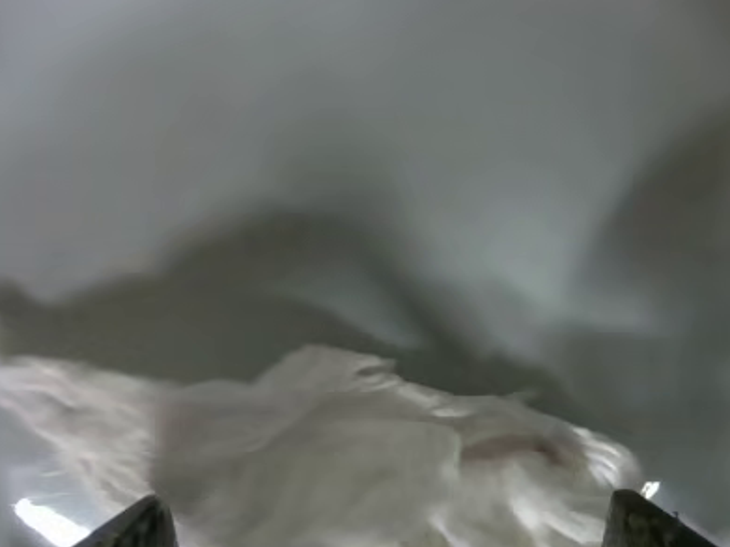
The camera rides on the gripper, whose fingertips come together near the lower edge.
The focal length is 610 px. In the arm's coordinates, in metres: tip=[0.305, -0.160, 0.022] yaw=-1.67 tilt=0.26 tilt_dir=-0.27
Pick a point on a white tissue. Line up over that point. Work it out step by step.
White tissue: pixel (355, 463)
Spot straight below the gripper: (385, 470)
Gap right in the image ≈ -0.006 m
Gap up in the image ≈ 0.000 m
Image right, in the arm's axes = (cos(yaw), sin(yaw)) = (cos(-1.67), sin(-1.67)) = (-0.099, -0.995)
Image up, in the arm's axes = (-sin(yaw), cos(yaw)) = (0.995, -0.099)
Move = gap right × image right + gap up × image up = -0.006 × (-0.099, -0.995) + 0.000 × (0.995, -0.099) = (0.001, 0.006) m
Target = tip + move = (0.305, -0.160) + (0.001, 0.006) = (0.306, -0.154) m
Distance to move = √(0.001² + 0.006²) = 0.006 m
Lined up already (within 0.02 m)? 0.006 < 0.02, so yes
